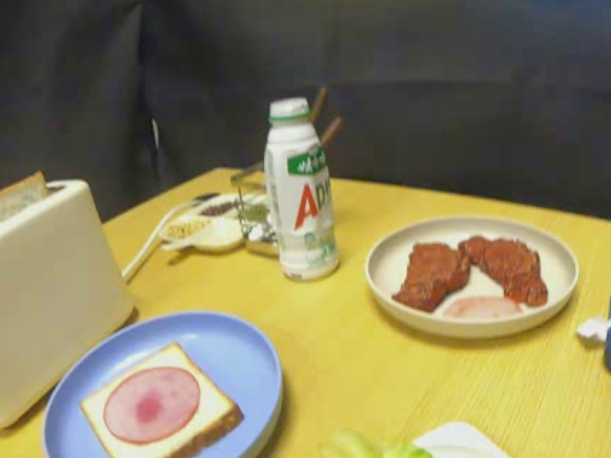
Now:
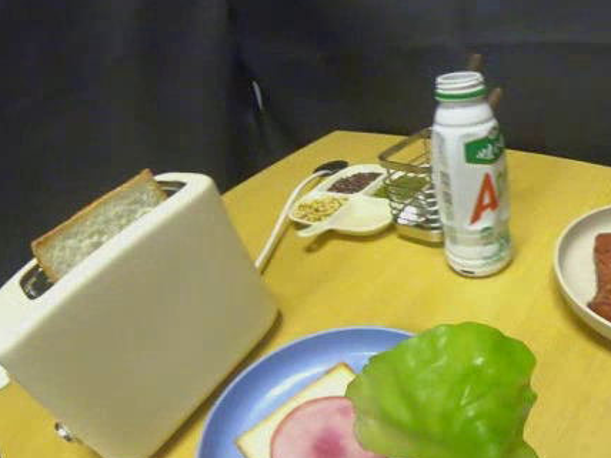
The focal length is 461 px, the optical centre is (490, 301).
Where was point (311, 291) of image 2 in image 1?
[166, 293]
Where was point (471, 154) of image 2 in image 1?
[293, 167]
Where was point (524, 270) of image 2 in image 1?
[346, 274]
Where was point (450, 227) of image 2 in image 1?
[280, 234]
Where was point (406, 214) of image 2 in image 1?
[254, 231]
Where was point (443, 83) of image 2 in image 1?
[276, 108]
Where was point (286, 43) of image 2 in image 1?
[184, 81]
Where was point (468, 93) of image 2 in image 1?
[294, 115]
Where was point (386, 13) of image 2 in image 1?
[268, 56]
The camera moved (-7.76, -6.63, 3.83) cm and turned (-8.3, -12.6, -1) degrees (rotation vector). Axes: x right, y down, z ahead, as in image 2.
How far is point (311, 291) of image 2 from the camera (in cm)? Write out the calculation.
Same point in image 1: (166, 293)
Lens distortion: too large to triangulate
Depth by eye ≈ 43.4 cm
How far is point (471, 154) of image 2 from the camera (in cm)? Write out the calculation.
Same point in image 1: (293, 167)
Lens distortion: too large to triangulate
Depth by eye ≈ 33.5 cm
